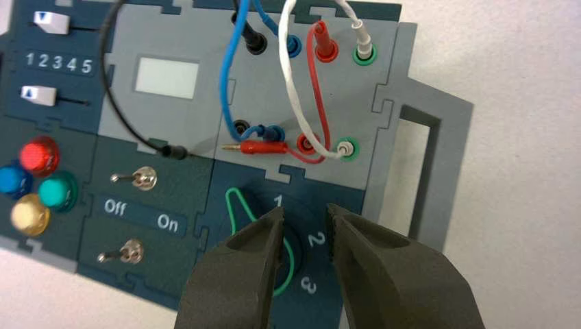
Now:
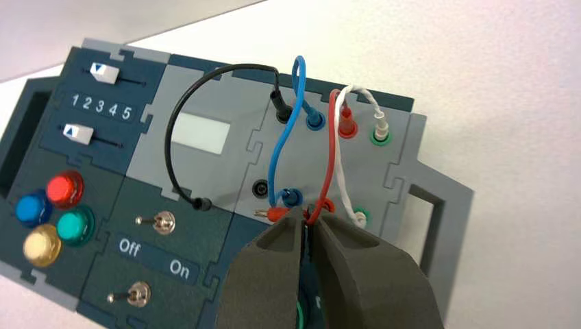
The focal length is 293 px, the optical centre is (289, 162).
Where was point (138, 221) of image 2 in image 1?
[115, 178]
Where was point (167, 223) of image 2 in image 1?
[147, 178]
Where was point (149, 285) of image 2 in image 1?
[141, 242]
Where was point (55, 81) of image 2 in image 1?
[5, 39]
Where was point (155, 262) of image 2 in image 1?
[143, 219]
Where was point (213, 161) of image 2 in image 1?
[186, 107]
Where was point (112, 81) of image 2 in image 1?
[64, 32]
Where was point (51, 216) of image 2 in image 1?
[33, 185]
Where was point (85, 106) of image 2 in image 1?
[42, 64]
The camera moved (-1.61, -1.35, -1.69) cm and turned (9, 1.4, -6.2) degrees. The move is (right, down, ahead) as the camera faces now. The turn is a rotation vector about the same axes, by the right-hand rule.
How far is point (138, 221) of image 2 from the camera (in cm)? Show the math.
Same point in image 1: (115, 178)
Lens distortion: small
With the camera's turn undone = (115, 178) rotated by (-9, -1.4, 6.2) degrees = (99, 205)
Parallax in x = 99 - 138 = -39 px
Pixels from centre = 99 - 289 = -190 px
Depth = (focal length · move right - pixels from centre · move ahead) / parallax = (293 · (-1.61) - (-190) · (-1.69)) / (-39) = (-471.73 - 321.1) / (-39) = -792.83 / (-39) = 20.3 cm
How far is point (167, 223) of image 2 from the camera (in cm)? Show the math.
Same point in image 1: (147, 178)
Lens distortion: small
With the camera's turn undone = (147, 178) rotated by (-9, -1.4, 6.2) degrees = (132, 209)
Parallax in x = 132 - 167 = -35 px
Pixels from centre = 132 - 289 = -157 px
Depth = (focal length · move right - pixels from centre · move ahead) / parallax = (293 · (-1.61) - (-157) · (-1.69)) / (-35) = (-471.73 - 265.33) / (-35) = -737.06 / (-35) = 21.1 cm
